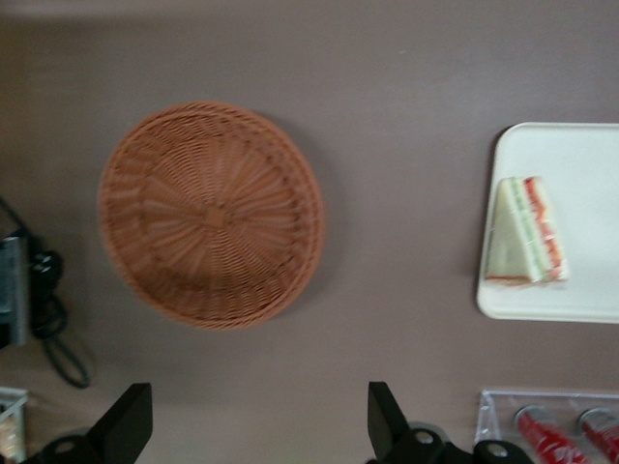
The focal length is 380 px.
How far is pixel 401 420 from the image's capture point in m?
0.113

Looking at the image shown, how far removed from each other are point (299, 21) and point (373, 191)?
9.28 inches

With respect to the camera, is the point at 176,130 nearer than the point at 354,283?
Yes

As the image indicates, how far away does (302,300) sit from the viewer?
1.800 ft

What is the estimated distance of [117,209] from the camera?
0.492m

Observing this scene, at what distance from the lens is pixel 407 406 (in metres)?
0.576

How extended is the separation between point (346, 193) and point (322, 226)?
6.9 cm

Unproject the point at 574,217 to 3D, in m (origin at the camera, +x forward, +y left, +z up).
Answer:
(0.500, -0.353, 0.026)

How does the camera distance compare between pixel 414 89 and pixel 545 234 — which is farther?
pixel 414 89

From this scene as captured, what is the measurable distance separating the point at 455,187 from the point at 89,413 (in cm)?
67.5

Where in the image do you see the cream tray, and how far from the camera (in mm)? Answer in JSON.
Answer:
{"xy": [580, 295], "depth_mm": 521}

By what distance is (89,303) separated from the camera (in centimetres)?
57.2

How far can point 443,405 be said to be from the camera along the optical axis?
22.51 inches

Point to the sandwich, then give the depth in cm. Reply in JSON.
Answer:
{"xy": [526, 232], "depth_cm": 45.5}

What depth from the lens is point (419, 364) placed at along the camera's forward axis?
560 millimetres

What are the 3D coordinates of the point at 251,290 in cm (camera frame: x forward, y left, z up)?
(52.9, 8.5, -7.5)

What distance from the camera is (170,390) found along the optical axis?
23.49 inches

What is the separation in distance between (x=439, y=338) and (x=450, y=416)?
0.432ft

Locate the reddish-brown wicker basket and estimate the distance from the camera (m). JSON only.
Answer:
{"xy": [211, 215], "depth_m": 0.518}

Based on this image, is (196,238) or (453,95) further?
(196,238)
